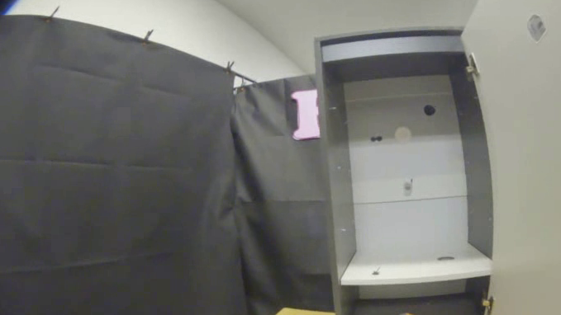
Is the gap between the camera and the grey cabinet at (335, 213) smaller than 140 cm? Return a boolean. True
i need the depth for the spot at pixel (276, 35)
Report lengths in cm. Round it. The spot at pixel (276, 35) sits about 300 cm away.
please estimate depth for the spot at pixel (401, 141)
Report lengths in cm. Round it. 79 cm or so.
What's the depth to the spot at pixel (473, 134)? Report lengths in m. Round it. 0.58 m.
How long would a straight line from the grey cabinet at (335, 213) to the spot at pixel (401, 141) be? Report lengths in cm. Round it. It's about 41 cm.
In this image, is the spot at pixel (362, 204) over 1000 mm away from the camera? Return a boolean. False
